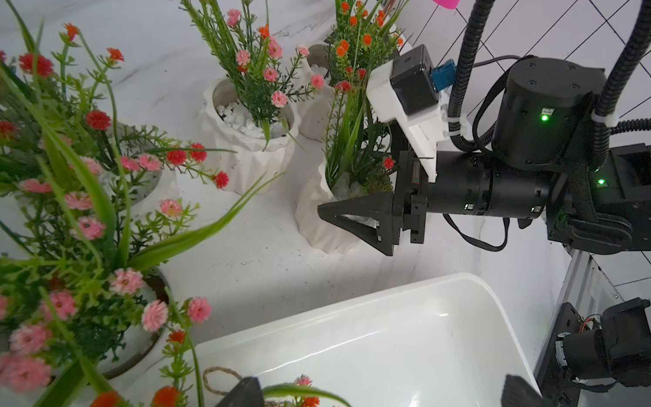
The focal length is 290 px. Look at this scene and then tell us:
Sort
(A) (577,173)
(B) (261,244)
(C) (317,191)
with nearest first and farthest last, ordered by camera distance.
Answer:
1. (A) (577,173)
2. (C) (317,191)
3. (B) (261,244)

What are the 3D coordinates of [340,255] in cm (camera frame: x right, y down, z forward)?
(2.0, 5.8, 34.3)

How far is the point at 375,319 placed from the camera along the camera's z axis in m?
0.31

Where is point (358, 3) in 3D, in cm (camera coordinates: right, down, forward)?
(4.1, -21.2, 34.5)

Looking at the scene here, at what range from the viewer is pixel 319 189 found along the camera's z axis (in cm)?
28.9

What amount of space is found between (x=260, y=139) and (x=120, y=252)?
176 mm

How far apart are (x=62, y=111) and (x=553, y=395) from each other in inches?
21.92

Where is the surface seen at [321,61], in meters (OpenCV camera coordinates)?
(-0.001, -0.161, 0.372)

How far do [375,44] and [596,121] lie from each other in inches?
8.52

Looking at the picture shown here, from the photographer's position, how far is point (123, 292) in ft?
0.43

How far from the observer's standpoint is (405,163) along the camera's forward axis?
0.25 m

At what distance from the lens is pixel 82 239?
0.14 meters

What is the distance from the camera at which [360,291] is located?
13.01 inches

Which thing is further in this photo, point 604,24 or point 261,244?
point 604,24

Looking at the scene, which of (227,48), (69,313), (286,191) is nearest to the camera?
(69,313)

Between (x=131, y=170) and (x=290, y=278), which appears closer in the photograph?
(x=131, y=170)

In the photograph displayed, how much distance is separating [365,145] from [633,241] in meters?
0.25

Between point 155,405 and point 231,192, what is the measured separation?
0.739 ft

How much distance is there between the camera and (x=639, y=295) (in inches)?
19.18

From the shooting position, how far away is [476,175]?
0.24 metres

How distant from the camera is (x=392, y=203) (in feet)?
0.76

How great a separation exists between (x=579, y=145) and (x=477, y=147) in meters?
0.07
